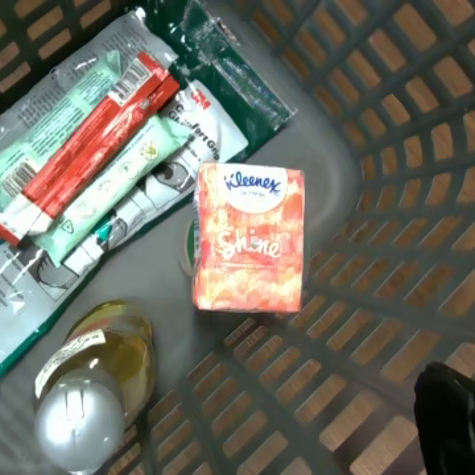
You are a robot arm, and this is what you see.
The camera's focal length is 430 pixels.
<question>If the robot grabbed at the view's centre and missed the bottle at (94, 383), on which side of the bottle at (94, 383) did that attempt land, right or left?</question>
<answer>right</answer>
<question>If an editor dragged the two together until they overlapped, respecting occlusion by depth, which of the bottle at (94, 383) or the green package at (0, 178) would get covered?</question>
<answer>the green package</answer>
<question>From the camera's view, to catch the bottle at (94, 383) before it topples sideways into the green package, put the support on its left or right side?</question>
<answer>left</answer>
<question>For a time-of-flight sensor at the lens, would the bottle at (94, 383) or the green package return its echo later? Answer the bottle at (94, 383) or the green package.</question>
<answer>the green package</answer>
